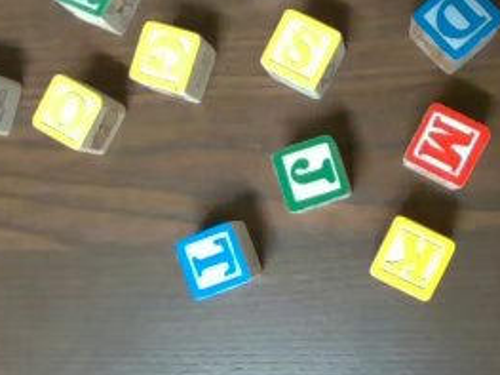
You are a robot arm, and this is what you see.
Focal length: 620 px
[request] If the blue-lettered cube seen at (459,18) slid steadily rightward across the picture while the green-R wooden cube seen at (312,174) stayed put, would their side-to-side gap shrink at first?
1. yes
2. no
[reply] 2
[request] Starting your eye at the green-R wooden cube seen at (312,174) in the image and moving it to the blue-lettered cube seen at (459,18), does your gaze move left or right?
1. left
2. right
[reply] 2
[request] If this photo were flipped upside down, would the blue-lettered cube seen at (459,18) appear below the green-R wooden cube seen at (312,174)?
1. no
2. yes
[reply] 2
